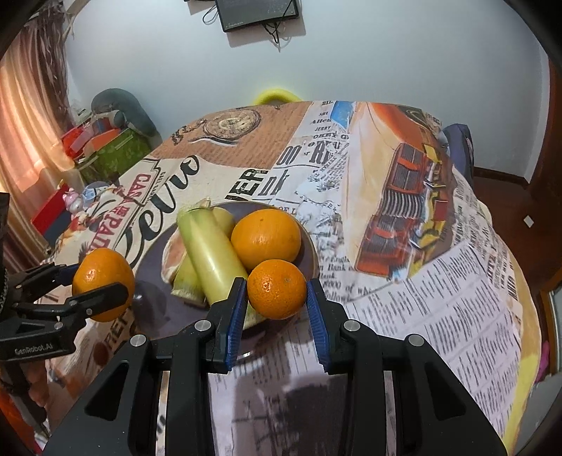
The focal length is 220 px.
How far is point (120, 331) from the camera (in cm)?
17.8
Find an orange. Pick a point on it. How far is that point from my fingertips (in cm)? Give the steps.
Where the fingertips would meet: pixel (276, 292), depth ~ 12.9 cm
Orange: pixel (276, 282), depth ~ 10.5 cm
Forward = object depth - fingertip depth = 10.5 - 12.9 = -2.4 cm
Right of the fingertips ~ 0.0 cm
Down from the fingertips ~ -1.2 cm
Straight-line distance = sqrt(forward**2 + right**2 + down**2) = sqrt((-2.4)**2 + 0.0**2 + (-1.2)**2) = 2.7 cm
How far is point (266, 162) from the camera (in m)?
0.35
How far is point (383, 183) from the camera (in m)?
0.25
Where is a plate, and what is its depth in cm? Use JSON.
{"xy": [162, 314], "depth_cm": 18.0}
